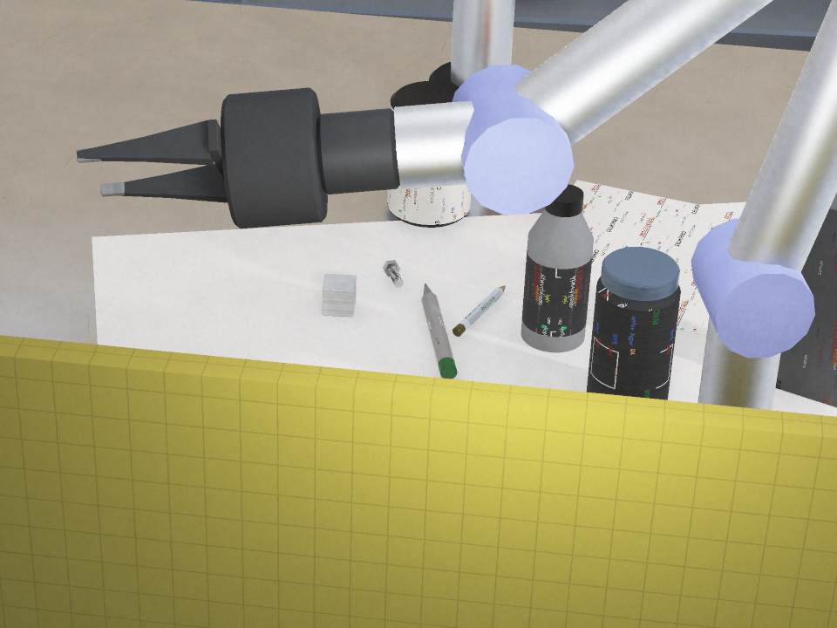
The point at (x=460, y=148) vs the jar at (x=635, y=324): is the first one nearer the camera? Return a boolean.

True

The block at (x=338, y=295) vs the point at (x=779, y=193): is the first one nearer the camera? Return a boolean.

False

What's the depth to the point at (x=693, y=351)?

5.3 ft

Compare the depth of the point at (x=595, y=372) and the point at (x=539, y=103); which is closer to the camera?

The point at (x=539, y=103)

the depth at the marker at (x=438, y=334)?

5.2 ft

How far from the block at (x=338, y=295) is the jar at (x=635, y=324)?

0.9 ft

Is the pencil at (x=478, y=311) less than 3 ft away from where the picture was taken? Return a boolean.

False

